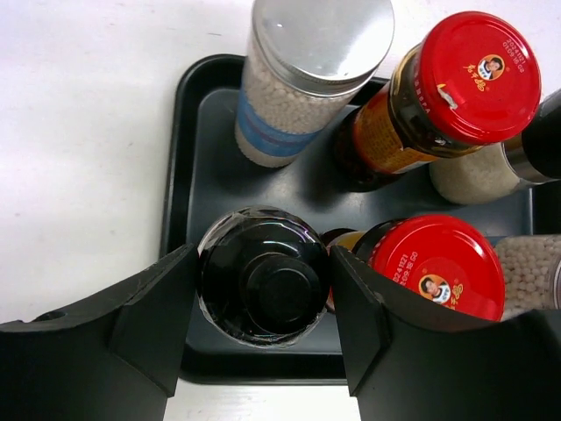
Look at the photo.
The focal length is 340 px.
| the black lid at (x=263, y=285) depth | 4.5 inches. |
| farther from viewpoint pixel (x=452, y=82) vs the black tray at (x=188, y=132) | The black tray at (x=188, y=132). |
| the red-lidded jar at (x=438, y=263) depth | 5.9 inches. |
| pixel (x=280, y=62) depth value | 5.3 inches. |
